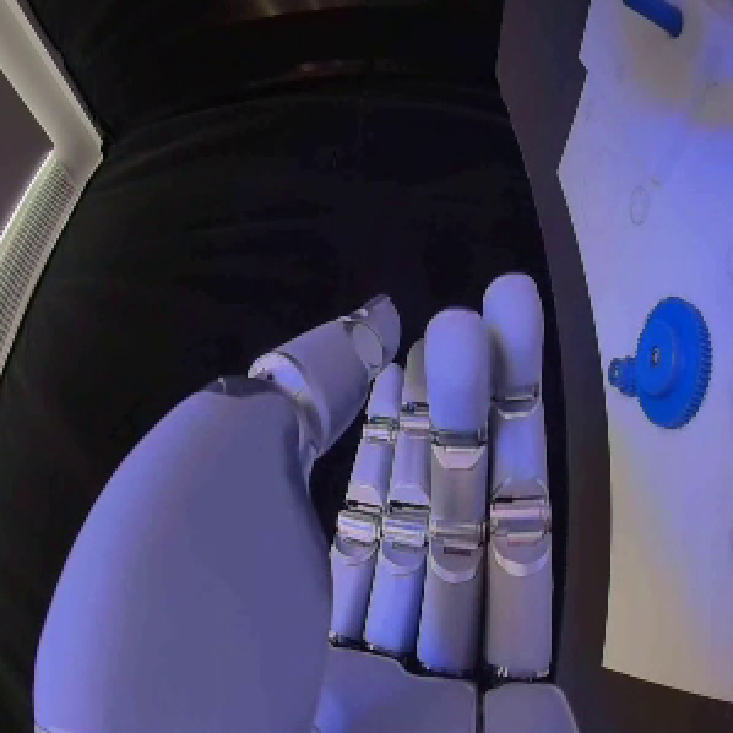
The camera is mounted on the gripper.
(1) So which is further, pixel (361,109) or pixel (23,516)?
Solution: Pixel (361,109) is the farther one.
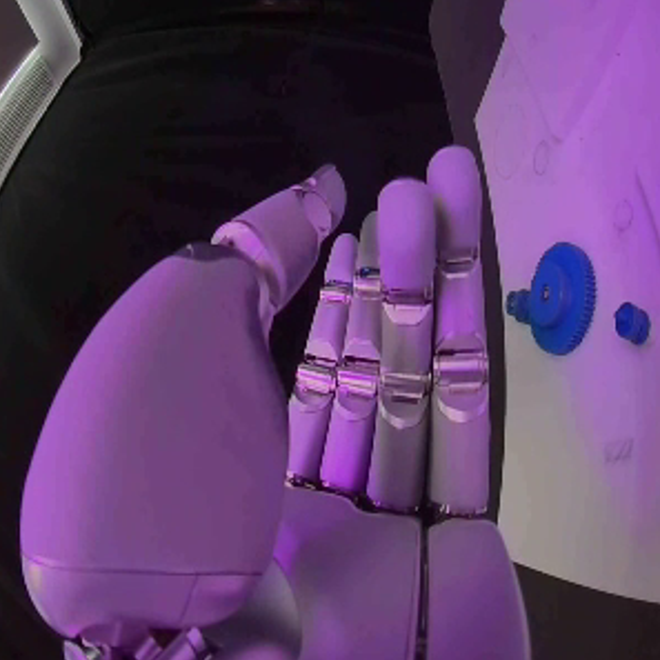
(2) So which is further, pixel (76,152) or pixel (332,5)?
Solution: Pixel (332,5) is the farther one.
